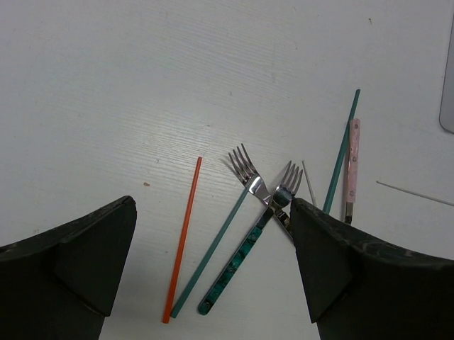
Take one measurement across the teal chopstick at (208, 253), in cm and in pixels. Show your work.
True size ≈ 16.7 cm
Edge pixels: (171, 317), (247, 188)
Size in the image = √((247 - 171)² + (317 - 188)²) = 150 px
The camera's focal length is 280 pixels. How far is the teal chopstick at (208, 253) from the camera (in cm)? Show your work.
Distance from the camera = focal length × true size / size in the image = 280 × 16.7 / 150 = 31.2 cm
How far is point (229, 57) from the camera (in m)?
0.356
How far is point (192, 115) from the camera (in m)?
0.336
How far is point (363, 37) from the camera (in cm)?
40.9
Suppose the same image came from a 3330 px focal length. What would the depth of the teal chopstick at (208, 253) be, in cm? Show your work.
Distance from the camera = focal length × true size / size in the image = 3330 × 16.7 / 150 = 370.7 cm
